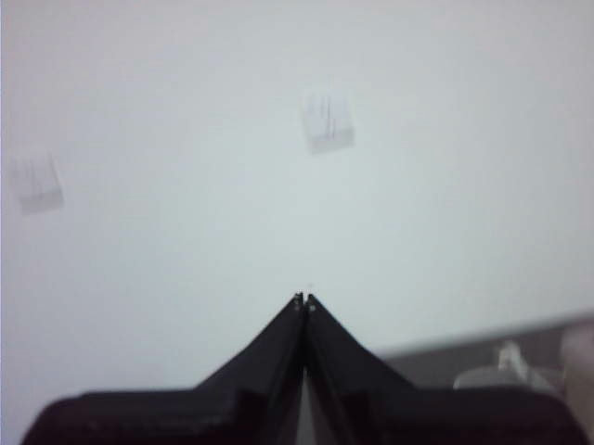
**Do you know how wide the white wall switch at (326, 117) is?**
Just about 88 mm.

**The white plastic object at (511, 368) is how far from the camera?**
About 719 mm.

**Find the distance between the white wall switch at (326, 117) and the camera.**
The camera is 801 mm from the white wall switch at (326, 117).

